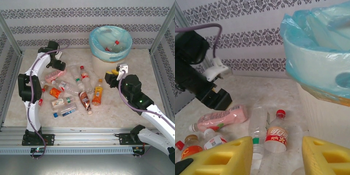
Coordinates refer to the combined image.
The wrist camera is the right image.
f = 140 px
[request] Left/right offset of the bin located at (334, 105) with respect to the end effector?
Options: left 3.7 inches | right 3.7 inches
[reply] right 3.7 inches
[request] Advance the TCP 16 inches along its approach direction: would it remain short of the red-capped bottle located at (277, 131)?
Options: Yes | No
[reply] No
[request] How far ahead of your fingertips is the bin located at (334, 105), counting only the way the gripper faces?
Options: 3.2 inches | 5.1 inches | 2.0 inches
[reply] 5.1 inches
